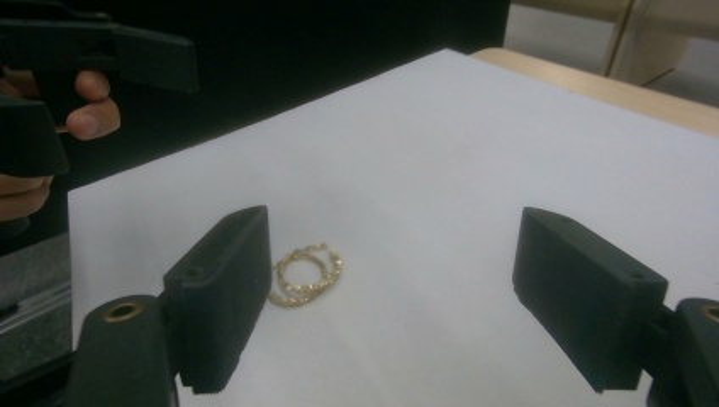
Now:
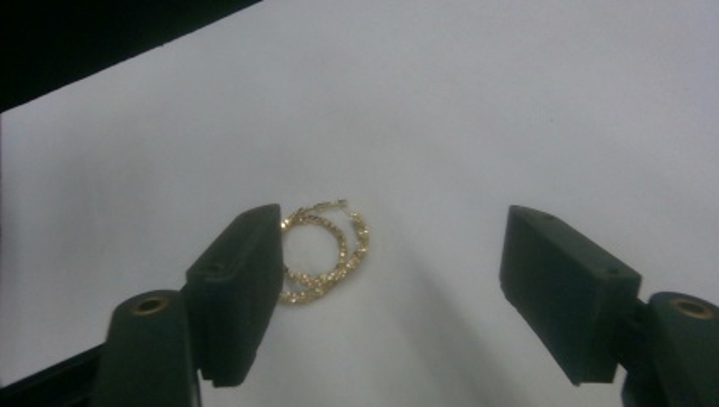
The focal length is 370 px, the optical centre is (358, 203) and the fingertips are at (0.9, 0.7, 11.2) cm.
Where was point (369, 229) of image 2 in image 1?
[342, 260]
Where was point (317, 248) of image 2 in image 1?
[307, 273]
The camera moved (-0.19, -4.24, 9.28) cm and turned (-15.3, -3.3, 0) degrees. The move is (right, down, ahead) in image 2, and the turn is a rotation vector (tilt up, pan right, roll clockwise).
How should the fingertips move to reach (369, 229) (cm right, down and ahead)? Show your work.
Same point in image 1: (342, 260)
Lens distortion: small
With the camera's turn undone = (342, 260) rotated by (15.3, 3.3, 0) degrees = (363, 161)
Parallax in y = 161 - 229 = -68 px
Pixels from centre = 161 - 203 = -42 px
Depth = (focal length × move down - pixels from centre × move ahead) / parallax = (370 × (-4.24) - (-42) × 9.28) / (-68) = (-1568.8 - (-389.76)) / (-68) = -1179.04 / (-68) = 17.3 cm
Right of the camera = (x - centre x) × depth / focal length = (369 - 358) × 17.3 / 370 = 0.5 cm
Down from the camera = (y - centre y) × depth / focal length = (229 - 203) × 17.3 / 370 = 1.2 cm
From the fingertips = (right, down, depth) - fingertips = (0.5, 1.2, 17.3) - (0.9, 0.7, 11.2) = (-0.4, 0.5, 6.1) cm
If I closed now, would that point be between the fingertips? no
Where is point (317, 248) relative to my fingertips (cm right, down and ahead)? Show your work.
Same point in image 1: (307, 273)
Lens distortion: small
With the camera's turn undone = (307, 273) rotated by (15.3, 3.3, 0) degrees = (329, 173)
Parallax in y = 173 - 248 = -75 px
Pixels from centre = 173 - 203 = -30 px
Depth = (focal length × move down - pixels from centre × move ahead) / parallax = (370 × (-4.24) - (-30) × 9.28) / (-75) = (-1568.8 - (-278.4)) / (-75) = -1290.4 / (-75) = 17.2 cm
Right of the camera = (x - centre x) × depth / focal length = (317 - 358) × 17.2 / 370 = -1.9 cm
Down from the camera = (y - centre y) × depth / focal length = (248 - 203) × 17.2 / 370 = 2.1 cm
From the fingertips = (right, down, depth) - fingertips = (-1.9, 2.1, 17.2) - (0.9, 0.7, 11.2) = (-2.8, 1.4, 6.0) cm
If I closed now, would that point be between the fingertips? no
